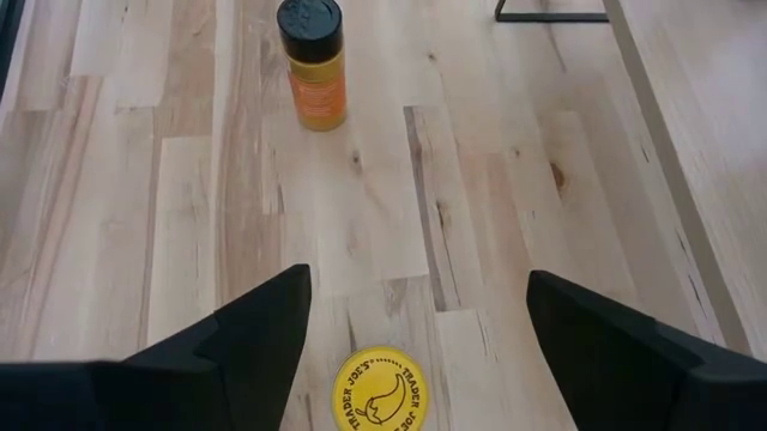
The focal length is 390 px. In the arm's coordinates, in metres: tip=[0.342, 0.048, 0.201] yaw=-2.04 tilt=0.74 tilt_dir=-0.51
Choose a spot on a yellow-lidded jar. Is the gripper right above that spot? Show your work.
Yellow-lidded jar: at (380, 389)
Spot straight below the gripper: (388, 340)
Offset right in the picture ≈ -0.010 m
Offset up in the picture ≈ -0.032 m
Picture right, in the arm's axes = (cos(yaw), sin(yaw)) = (cos(-2.04), sin(-2.04)) = (-0.452, -0.892)
Picture up, in the arm's axes = (-sin(yaw), cos(yaw)) = (0.892, -0.452)
Move = offset right * picture right + offset up * picture up = -0.010 * (-0.452, -0.892) + (-0.032) * (0.892, -0.452) = (-0.024, 0.023) m
Goal = tip + move = (0.342, 0.048) + (-0.024, 0.023) = (0.318, 0.071) m
Distance to move = sqrt((-0.024)^2 + 0.023^2) = 0.033 m
Lined up (within 0.02 m)? 0.033 >= 0.02, so no
